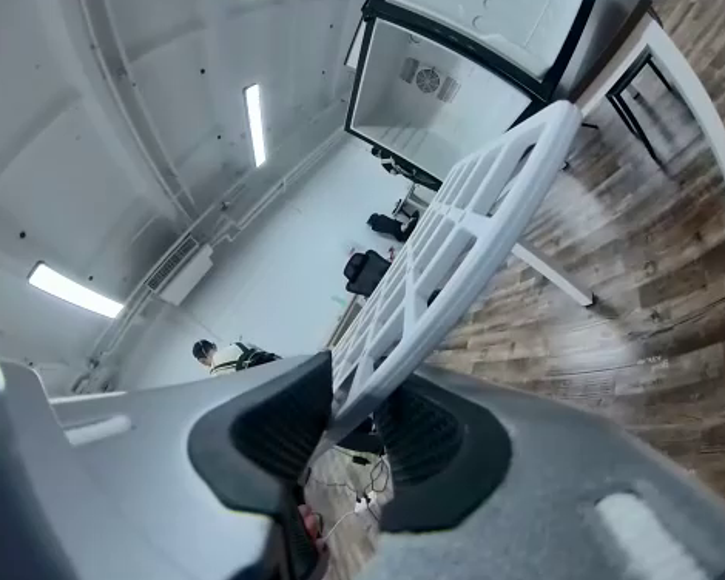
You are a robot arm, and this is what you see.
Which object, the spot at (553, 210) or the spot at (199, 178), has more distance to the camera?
The spot at (199, 178).

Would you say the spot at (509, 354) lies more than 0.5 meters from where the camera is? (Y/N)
Y.

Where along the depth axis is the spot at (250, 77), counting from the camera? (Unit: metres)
2.0 meters.

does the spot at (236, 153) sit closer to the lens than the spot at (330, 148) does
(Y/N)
Y.

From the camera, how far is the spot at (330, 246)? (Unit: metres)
3.8 meters.

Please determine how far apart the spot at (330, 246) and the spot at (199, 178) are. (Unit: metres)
2.3 meters.

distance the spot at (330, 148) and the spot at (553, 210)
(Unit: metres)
4.0 meters.

